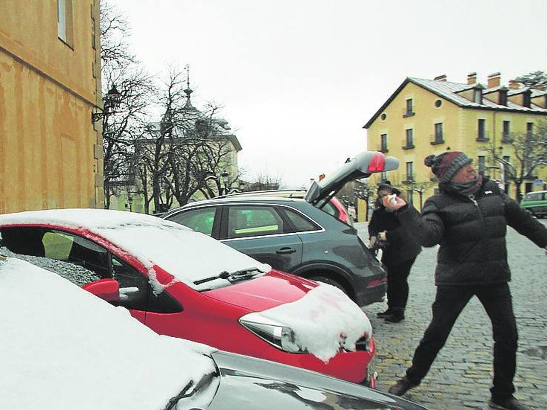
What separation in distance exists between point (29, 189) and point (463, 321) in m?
8.29

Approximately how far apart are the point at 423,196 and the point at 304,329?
53589 mm

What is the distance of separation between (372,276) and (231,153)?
5329 cm

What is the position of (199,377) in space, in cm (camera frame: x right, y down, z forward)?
(-27, 65, 210)

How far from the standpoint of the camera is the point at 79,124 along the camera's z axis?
1364 cm

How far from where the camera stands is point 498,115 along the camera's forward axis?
5355cm

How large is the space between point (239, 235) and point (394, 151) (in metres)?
54.6

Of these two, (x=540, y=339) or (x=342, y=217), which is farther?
(x=342, y=217)

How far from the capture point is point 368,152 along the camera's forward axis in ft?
25.5

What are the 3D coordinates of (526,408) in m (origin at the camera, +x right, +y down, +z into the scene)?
(1.77, 1.43, 3.92)

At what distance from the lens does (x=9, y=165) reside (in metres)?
10.1

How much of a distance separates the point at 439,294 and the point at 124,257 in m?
2.30

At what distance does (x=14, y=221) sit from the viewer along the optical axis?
445 cm

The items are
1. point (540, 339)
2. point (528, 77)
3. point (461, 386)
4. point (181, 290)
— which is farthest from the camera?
point (528, 77)

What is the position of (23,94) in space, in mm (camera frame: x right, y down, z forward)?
(-4697, -2076, 10597)

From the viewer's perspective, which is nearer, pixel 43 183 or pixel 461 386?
pixel 461 386

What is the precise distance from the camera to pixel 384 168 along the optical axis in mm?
7903

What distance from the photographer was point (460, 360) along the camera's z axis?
17.1ft

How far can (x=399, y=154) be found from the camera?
58250mm

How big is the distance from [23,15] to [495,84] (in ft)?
182

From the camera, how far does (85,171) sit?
1408 cm

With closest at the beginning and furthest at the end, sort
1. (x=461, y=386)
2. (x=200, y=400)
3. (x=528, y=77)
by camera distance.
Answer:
(x=200, y=400)
(x=461, y=386)
(x=528, y=77)

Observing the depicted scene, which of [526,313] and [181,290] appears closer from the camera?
[181,290]
